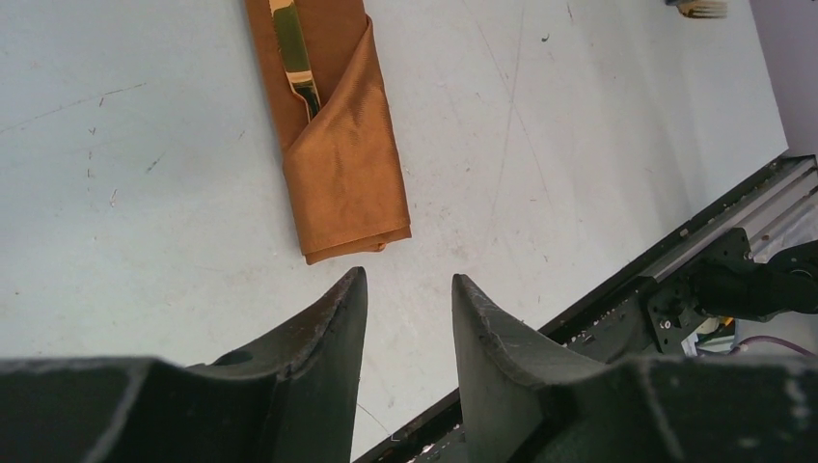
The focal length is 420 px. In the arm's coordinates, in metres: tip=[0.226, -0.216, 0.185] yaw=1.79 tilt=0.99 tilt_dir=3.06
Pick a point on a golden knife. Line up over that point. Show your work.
Golden knife: pixel (282, 18)
Going straight down, the gripper lands at: (314, 267)
Gap right in the image ≈ -0.026 m
Gap up in the image ≈ 0.176 m
Image right, in the arm's axes = (cos(yaw), sin(yaw)) = (cos(1.79), sin(1.79)) = (-0.217, 0.976)
Image up, in the arm's axes = (-sin(yaw), cos(yaw)) = (-0.976, -0.217)
Move = gap right × image right + gap up × image up = -0.026 × (-0.217, 0.976) + 0.176 × (-0.976, -0.217) = (-0.166, -0.064) m
Target = tip + move = (0.226, -0.216) + (-0.166, -0.064) = (0.060, -0.280) m
Distance to move = √((-0.166)² + (-0.064)²) = 0.178 m
Lined up already (within 0.02 m)? 0.178 ≥ 0.02, so no
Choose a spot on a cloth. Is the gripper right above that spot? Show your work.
Cloth: pixel (341, 163)
Going straight down, the gripper lands at: (314, 267)
Gap right in the image ≈ 0.016 m
Gap up in the image ≈ 0.076 m
Image right, in the arm's axes = (cos(yaw), sin(yaw)) = (cos(1.79), sin(1.79)) = (-0.217, 0.976)
Image up, in the arm's axes = (-sin(yaw), cos(yaw)) = (-0.976, -0.217)
Move = gap right × image right + gap up × image up = 0.016 × (-0.217, 0.976) + 0.076 × (-0.976, -0.217) = (-0.078, -0.001) m
Target = tip + move = (0.226, -0.216) + (-0.078, -0.001) = (0.148, -0.217) m
Distance to move = √((-0.078)² + (-0.001)²) = 0.078 m
Lined up (within 0.02 m)? 0.078 ≥ 0.02, so no
